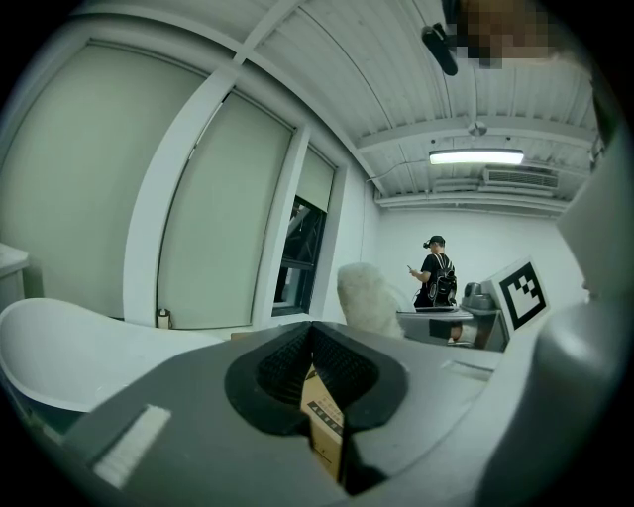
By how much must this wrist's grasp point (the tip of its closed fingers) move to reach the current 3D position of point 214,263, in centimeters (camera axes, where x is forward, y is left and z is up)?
(94.0, 80.0, -4.9)

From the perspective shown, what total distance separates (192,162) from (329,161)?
1.719 metres

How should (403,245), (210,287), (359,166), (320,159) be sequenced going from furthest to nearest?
(403,245) > (359,166) > (320,159) > (210,287)

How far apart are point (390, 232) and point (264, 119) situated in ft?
9.433

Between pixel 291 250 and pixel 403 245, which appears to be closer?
pixel 291 250

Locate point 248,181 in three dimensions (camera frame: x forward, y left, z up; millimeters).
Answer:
(1192, 591, 617)

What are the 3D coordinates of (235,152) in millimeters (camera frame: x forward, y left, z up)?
(1063, 687, 859)

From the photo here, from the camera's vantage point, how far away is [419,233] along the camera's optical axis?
8.508ft

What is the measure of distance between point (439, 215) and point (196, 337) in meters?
3.872

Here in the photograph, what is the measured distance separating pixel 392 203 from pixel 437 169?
3.435ft

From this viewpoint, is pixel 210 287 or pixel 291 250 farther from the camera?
pixel 291 250

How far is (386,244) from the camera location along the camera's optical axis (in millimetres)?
2903

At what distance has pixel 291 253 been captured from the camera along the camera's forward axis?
190.8cm

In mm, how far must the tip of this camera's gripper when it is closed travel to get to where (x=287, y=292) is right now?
1990

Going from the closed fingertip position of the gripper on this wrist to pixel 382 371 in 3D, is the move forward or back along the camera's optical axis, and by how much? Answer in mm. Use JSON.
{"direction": "back", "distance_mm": 61}

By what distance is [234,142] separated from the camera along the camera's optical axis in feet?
3.402

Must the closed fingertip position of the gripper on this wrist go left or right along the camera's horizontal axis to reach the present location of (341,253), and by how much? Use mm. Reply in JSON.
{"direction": "right", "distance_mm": 357}

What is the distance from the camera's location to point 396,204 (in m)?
2.722

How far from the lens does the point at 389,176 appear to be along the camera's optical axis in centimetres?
251.8

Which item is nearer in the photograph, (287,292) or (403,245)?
(287,292)

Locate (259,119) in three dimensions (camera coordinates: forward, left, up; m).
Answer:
(1.152, 0.557, 1.322)

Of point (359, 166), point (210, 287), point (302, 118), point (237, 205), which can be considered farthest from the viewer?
point (359, 166)

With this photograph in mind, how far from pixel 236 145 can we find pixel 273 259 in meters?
1.079

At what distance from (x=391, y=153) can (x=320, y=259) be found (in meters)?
1.988

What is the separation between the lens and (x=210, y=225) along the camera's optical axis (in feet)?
3.300

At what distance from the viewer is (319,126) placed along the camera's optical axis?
1505 mm

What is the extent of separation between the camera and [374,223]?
2.879 metres
